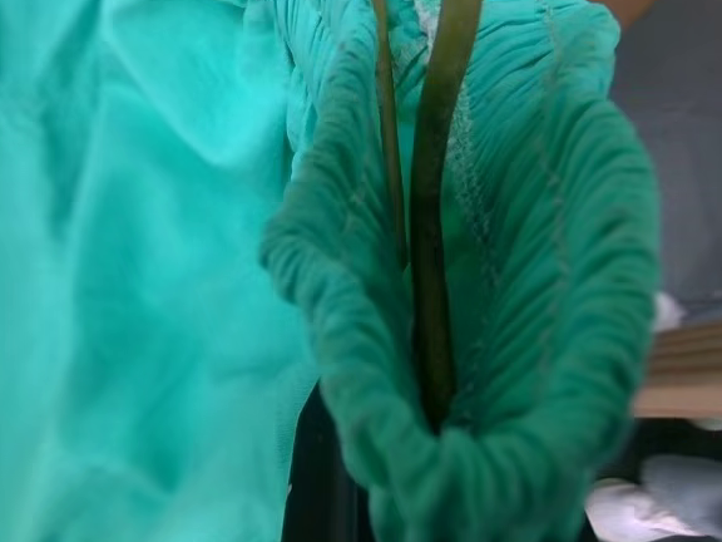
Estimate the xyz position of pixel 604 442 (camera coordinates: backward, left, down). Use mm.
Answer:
(-67, -33, 23)

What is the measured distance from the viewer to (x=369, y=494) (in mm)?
63

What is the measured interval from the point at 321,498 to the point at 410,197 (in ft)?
0.158

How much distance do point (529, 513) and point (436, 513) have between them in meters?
0.012

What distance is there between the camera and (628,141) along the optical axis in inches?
2.66

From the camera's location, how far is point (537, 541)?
0.209 ft

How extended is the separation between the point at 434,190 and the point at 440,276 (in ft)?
0.049

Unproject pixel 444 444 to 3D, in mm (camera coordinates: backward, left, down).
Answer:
(-66, -11, 23)

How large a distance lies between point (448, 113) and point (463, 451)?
50mm

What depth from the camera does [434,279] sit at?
8.1cm

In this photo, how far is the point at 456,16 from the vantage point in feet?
0.231

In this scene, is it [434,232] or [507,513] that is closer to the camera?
[507,513]

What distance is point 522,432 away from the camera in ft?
0.220

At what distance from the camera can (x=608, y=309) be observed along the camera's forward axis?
7.4 centimetres

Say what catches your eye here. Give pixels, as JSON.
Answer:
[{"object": "thin olive wire hanger", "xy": [434, 212]}]

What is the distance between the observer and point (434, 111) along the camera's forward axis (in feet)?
0.254
